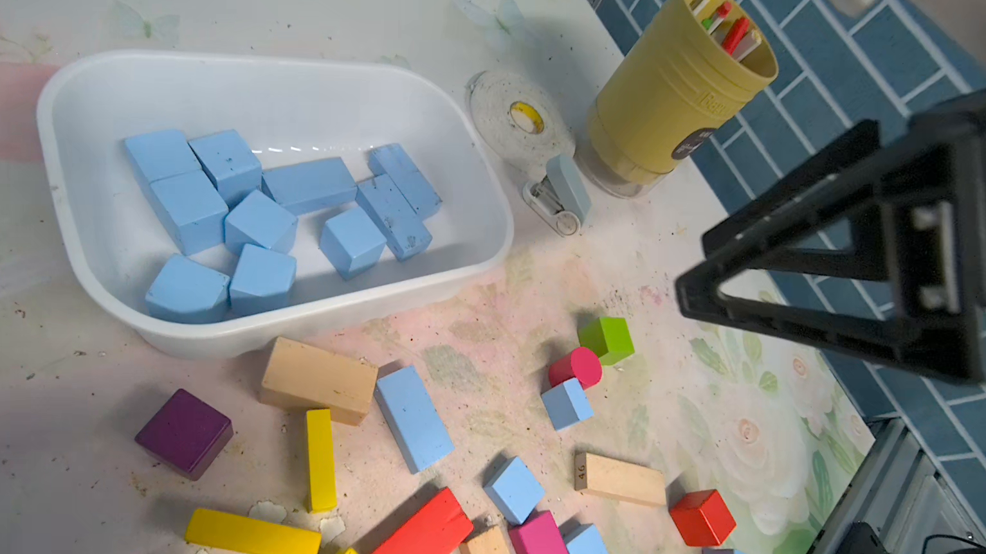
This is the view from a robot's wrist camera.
> What camera-frame translation would place the tape roll at pixel [515, 116] exactly where the purple cube at pixel [185, 434] is (left/right, up/down, forward/back)? In centimeters, please. Use signs: + is right and up and forward. Answer in JSON.
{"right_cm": -18.5, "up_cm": -25.7, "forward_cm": -24.6}
> Does the tape roll lie closer to the camera than the sky-blue block at pixel [404, 400], or farther from it? Answer in JSON.
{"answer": "farther"}
> Which direction, right or left, would a robot push the sky-blue block at pixel [404, 400] to get it to the purple cube at pixel [185, 434]? Answer in JSON.
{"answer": "left"}
> Does the sky-blue block at pixel [404, 400] have a width smaller than 1 cm? Answer in JSON.
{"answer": false}
> In the image, is the sky-blue block at pixel [404, 400] up or down from the tape roll? Answer in JSON.
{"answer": "down"}
